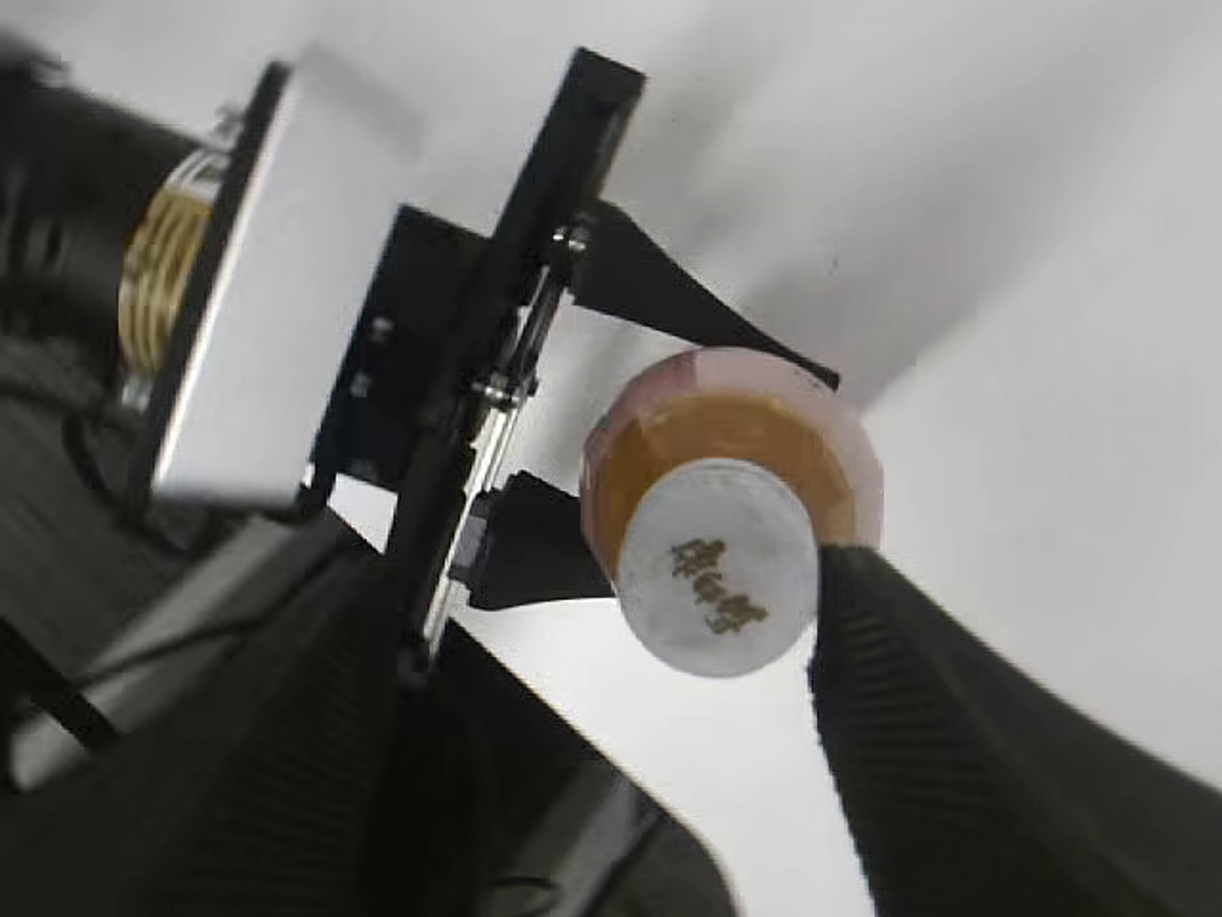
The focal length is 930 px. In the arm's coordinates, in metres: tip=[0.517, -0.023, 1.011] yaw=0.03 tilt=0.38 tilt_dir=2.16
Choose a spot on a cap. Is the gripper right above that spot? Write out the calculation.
Cap: at (720, 568)
Spot straight below the gripper: (622, 593)
Error right in the picture ≈ 0.014 m
Error up in the picture ≈ 0.004 m
Picture right, in the arm's axes = (cos(yaw), sin(yaw)) = (cos(0.03), sin(0.03)) = (1.000, 0.030)
Picture up, in the arm's axes = (-sin(yaw), cos(yaw)) = (-0.030, 1.000)
Move = error right · picture right + error up · picture up = 0.014 · (1.000, 0.030) + 0.004 · (-0.030, 1.000) = (0.014, 0.004) m
Goal = tip + move = (0.517, -0.023) + (0.014, 0.004) = (0.531, -0.019) m
Length of the move = √(0.014² + 0.004²) = 0.015 m
Lined up (within 0.02 m)? 0.015 < 0.02, so yes
